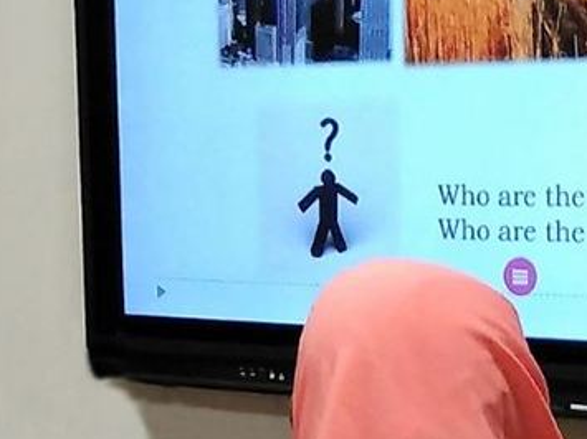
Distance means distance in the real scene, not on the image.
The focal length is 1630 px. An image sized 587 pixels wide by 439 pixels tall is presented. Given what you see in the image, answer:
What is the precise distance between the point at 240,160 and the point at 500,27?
0.53m

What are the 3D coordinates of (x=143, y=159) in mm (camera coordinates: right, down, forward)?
(-264, -105, 2867)

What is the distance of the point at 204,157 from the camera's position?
2.82 m

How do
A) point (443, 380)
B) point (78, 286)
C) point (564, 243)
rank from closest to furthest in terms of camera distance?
point (443, 380) < point (564, 243) < point (78, 286)

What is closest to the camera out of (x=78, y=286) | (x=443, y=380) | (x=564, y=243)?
(x=443, y=380)

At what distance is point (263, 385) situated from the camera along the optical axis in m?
2.73

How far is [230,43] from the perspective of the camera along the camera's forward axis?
278cm

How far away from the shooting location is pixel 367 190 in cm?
265

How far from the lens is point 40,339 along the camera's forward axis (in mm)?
3047

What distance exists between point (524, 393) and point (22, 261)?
76.0 inches

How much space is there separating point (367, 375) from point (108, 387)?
185 centimetres

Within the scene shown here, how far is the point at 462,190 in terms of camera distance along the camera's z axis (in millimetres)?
2553

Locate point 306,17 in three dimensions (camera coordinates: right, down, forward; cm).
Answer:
(2, -33, 269)

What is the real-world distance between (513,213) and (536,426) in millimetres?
1257

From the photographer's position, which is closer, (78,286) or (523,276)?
(523,276)

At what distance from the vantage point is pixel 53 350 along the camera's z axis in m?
3.03

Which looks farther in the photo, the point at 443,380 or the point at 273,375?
the point at 273,375

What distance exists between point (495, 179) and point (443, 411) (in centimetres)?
138

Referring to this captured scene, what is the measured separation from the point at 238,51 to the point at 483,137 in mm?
483

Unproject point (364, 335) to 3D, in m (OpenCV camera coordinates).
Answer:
(0.05, 0.09, 1.22)

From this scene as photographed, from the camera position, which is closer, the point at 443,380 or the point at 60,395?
the point at 443,380

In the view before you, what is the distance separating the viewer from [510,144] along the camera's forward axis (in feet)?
8.20

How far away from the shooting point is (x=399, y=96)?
8.55 feet
